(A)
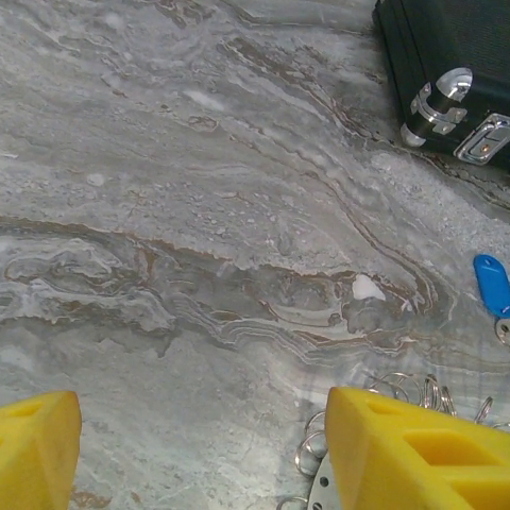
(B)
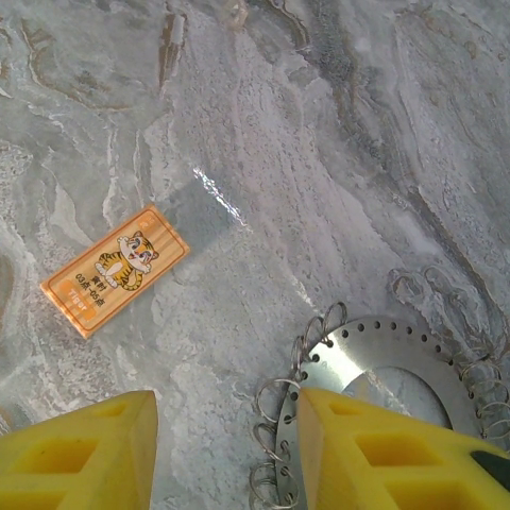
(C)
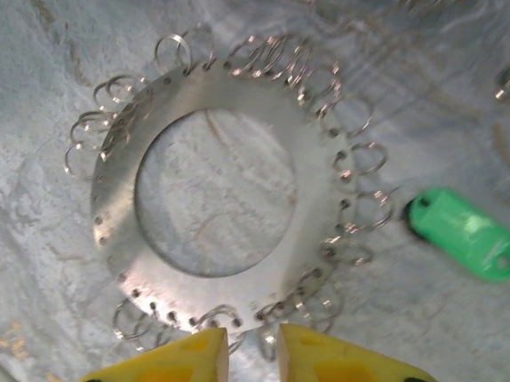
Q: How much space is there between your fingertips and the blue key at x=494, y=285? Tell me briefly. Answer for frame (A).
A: The straight-line distance between the gripper tips and the blue key at x=494, y=285 is 26.9 cm.
